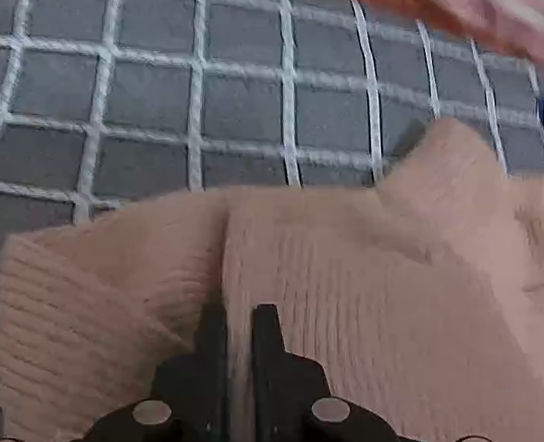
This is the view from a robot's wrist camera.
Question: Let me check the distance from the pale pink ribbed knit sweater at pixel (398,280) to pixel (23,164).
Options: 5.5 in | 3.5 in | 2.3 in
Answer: 5.5 in

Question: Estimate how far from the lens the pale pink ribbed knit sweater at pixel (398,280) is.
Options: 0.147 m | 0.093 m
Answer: 0.147 m

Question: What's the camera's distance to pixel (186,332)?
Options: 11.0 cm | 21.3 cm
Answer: 11.0 cm

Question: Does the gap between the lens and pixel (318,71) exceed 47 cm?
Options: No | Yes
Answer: No

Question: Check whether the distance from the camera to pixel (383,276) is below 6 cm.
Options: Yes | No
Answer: No

